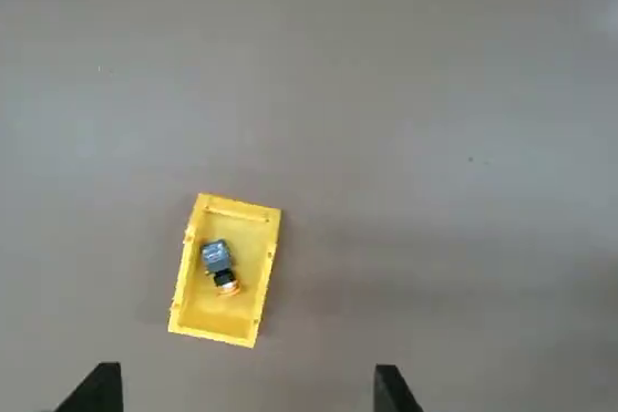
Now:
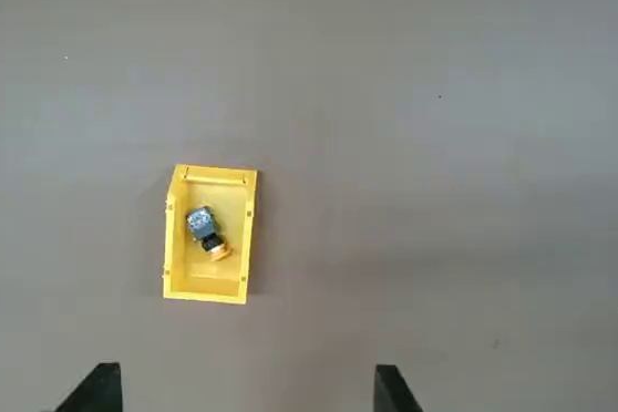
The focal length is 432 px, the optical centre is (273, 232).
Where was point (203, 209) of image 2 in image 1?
[219, 243]
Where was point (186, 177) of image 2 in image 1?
[208, 208]
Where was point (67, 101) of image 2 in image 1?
[90, 117]
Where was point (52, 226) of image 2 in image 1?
[59, 245]
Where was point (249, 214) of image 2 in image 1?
[270, 255]
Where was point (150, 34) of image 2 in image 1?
[184, 59]
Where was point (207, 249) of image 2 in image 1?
[219, 284]
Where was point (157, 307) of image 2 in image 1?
[163, 340]
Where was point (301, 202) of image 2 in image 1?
[322, 244]
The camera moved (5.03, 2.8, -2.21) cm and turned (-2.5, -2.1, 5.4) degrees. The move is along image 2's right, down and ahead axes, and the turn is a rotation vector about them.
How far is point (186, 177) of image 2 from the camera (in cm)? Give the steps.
Match in image 1: (208, 208)
Lens distortion: small
Without the rotation = (208, 208) rotated by (2.5, 2.1, -5.4) degrees = (221, 195)
Shift in x = 221 - 186 = 35 px
Pixels from centre = 221 - 273 = -52 px
Depth = (focal length × move right - pixels from centre × move ahead) / shift = (432 × 5.03 - (-52) × (-2.21)) / 35 = (2172.96 - 114.92) / 35 = 2058.04 / 35 = 58.8 cm
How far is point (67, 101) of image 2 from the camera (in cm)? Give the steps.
Match in image 1: (90, 117)
Lens distortion: small
Without the rotation = (90, 117) rotated by (2.5, 2.1, -5.4) degrees = (96, 116)
Shift in x = 96 - 67 = 29 px
Pixels from centre = 96 - 273 = -177 px
Depth = (focal length × move right - pixels from centre × move ahead) / shift = (432 × 5.03 - (-177) × (-2.21)) / 29 = (2172.96 - 391.17) / 29 = 1781.79 / 29 = 61.4 cm
